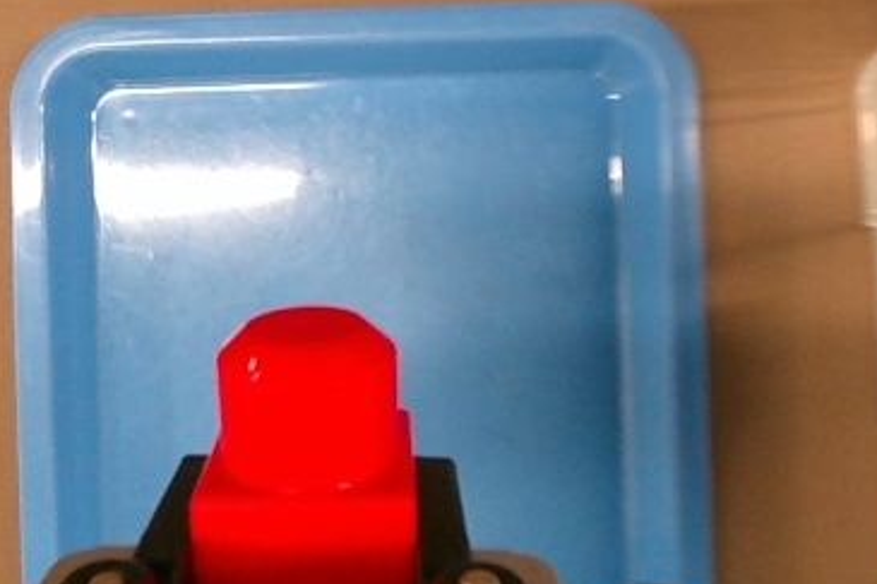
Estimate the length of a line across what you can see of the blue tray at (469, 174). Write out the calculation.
Physical span ≈ 26.4 cm
Edge pixels: (16, 322), (703, 303)
Span in the image = √((703 − 16)² + (322 − 303)²) = 687 px
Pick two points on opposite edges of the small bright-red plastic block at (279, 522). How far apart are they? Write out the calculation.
Physical span ≈ 3.1 cm
Edge pixels: (191, 522), (416, 522)
Span in the image = 416 − 191 = 225 px
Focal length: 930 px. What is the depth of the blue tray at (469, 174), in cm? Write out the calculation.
Distance = focal length × physical span ÷ span in the image = 930 × 26.4 ÷ 687 = 35.7 cm
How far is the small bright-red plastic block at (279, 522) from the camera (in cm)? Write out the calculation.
Distance = focal length × physical span ÷ span in the image = 930 × 3.1 ÷ 225 = 12.8 cm
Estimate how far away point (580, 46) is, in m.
0.359
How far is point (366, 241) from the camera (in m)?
0.382
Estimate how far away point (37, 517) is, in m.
0.361
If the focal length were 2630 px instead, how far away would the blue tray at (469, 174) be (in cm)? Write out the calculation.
Distance = focal length × physical span ÷ span in the image = 2630 × 26.4 ÷ 687 = 101.1 cm
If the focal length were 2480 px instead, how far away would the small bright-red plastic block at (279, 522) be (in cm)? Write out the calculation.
Distance = focal length × physical span ÷ span in the image = 2480 × 3.1 ÷ 225 = 34.2 cm
